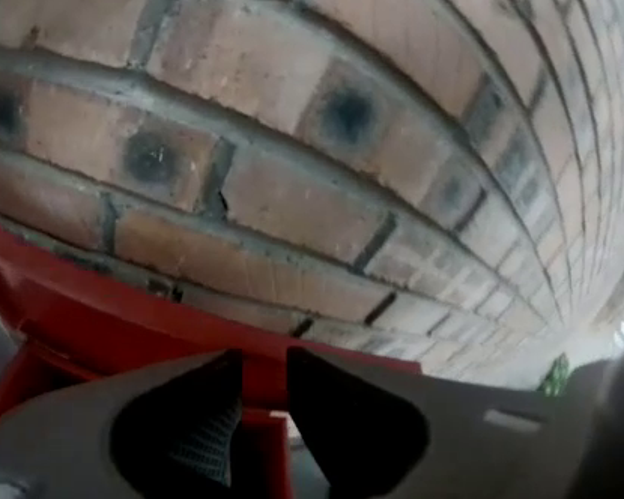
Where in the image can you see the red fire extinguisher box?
[72, 313]

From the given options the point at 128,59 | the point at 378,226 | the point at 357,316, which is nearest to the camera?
the point at 128,59

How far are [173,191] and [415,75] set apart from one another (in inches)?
6.14

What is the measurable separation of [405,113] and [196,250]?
160 mm

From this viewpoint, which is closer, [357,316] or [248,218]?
[248,218]

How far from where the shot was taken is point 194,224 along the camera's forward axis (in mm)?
132

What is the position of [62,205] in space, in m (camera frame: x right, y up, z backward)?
(-0.167, 0.029, -0.096)

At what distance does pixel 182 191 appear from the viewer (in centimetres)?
11.7

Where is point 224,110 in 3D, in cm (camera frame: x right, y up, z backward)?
(-4.2, 7.1, -9.7)

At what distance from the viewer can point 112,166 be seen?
9.5cm

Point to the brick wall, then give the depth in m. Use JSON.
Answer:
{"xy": [281, 57], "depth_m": 0.088}

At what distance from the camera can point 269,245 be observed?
156 millimetres

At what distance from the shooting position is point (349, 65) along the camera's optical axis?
97 millimetres

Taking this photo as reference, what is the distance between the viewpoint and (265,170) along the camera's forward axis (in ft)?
0.401

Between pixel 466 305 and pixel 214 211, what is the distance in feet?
1.097

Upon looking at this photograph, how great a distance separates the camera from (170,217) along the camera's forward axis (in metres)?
0.125

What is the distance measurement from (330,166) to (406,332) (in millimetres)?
257

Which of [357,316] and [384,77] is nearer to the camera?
[384,77]

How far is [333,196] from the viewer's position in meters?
0.143
